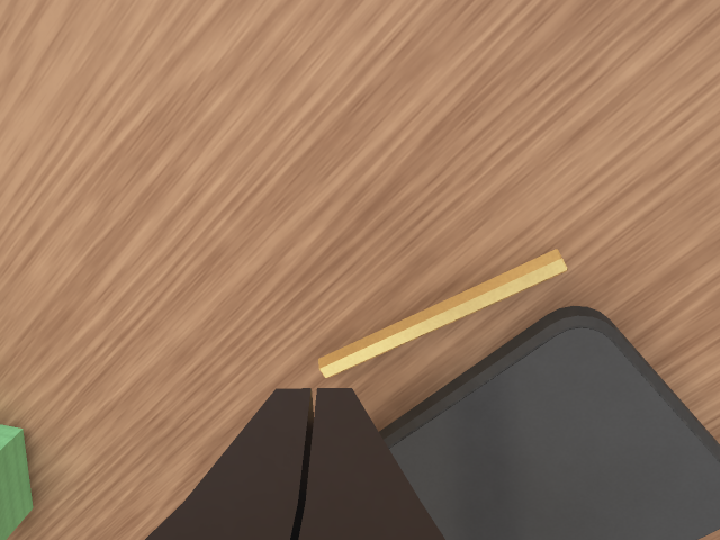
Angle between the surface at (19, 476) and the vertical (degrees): 0
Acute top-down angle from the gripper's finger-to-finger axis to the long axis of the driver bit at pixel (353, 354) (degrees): 30
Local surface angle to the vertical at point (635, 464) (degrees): 90
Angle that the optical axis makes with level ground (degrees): 67
